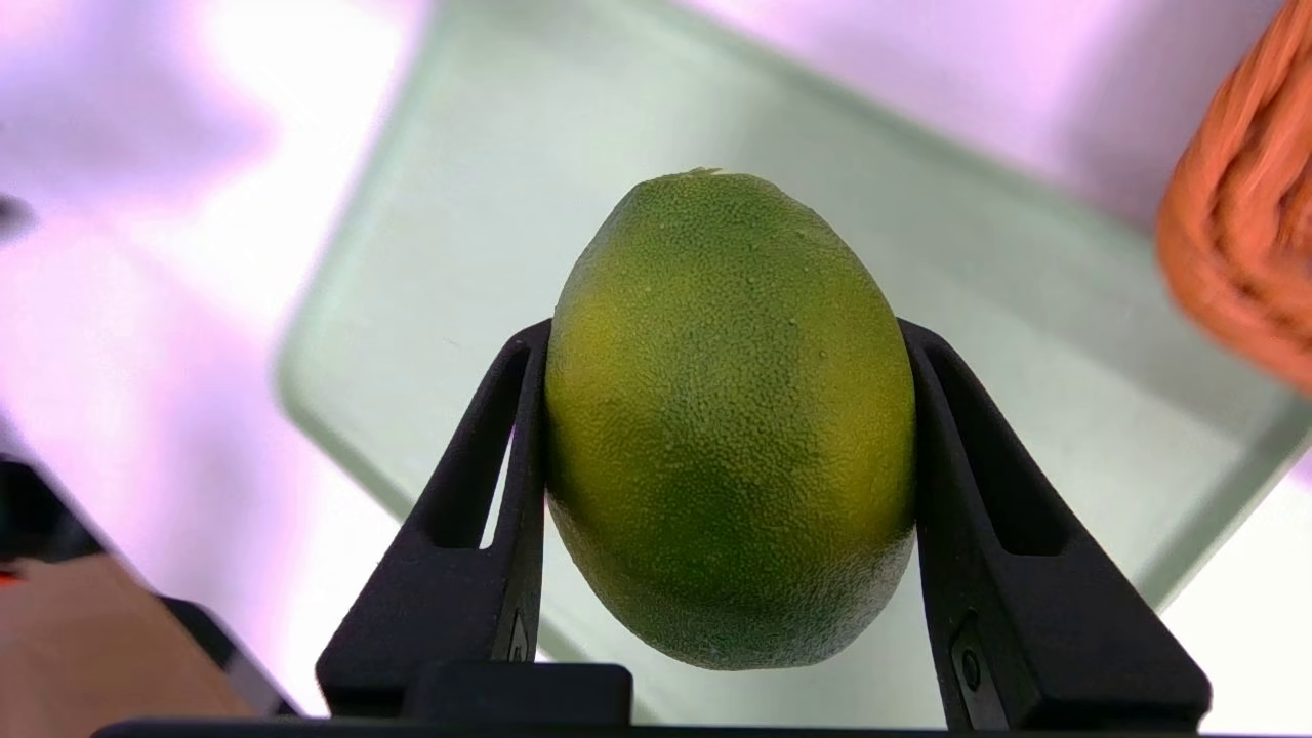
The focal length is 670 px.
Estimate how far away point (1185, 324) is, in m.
0.233
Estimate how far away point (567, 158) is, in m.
0.312
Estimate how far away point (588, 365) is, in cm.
10.7
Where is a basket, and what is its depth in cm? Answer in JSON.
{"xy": [1236, 206], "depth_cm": 15.9}
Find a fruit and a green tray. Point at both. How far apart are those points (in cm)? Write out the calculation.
Fruit: at (731, 396), depth ≈ 9.7 cm
Green tray: at (580, 95), depth ≈ 31.3 cm
Offset in the image plane ≈ 14.3 cm
Depth offset = 31.3 - 9.7 = 21.6 cm
Distance = √(offset in the image plane² + depth offset²) = √(14.3² + 21.6²) = 25.9 cm
